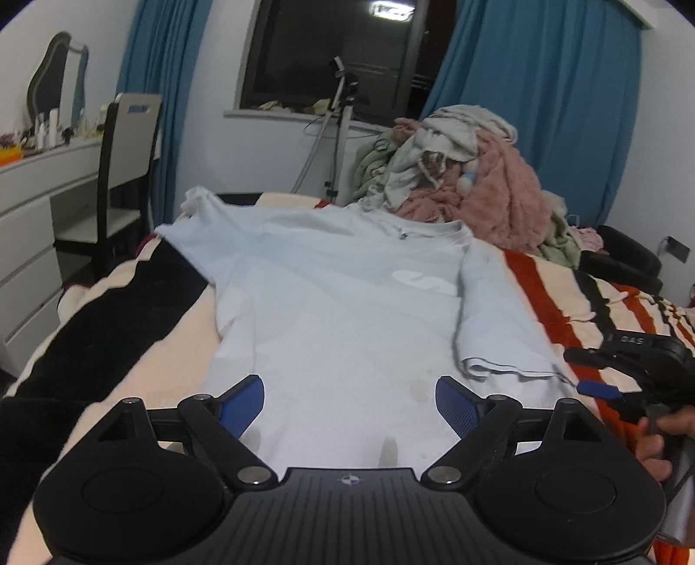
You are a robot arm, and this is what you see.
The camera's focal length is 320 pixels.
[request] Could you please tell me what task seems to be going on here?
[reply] A shirt laid out on a bed seems to be getting folded.
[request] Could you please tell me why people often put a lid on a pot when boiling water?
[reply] A lid keeps the heat in, so the water boils faster.
[request] Quick one: the spot @ (126, 174) or the pale blue T-shirt @ (339, 304), which is farther out from the camera? Reply in plain English.
[reply] The spot @ (126, 174) sits farther back.
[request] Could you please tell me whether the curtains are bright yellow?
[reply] No, they are blue.
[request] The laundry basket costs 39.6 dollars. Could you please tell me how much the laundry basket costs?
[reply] The laundry basket costs 39.6 dollars.
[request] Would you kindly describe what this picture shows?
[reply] The picture shows a bedroom seen from above a black gripper, with a pale garment spread on a striped bed, a heap of fabric behind it, and blue curtains by a window.
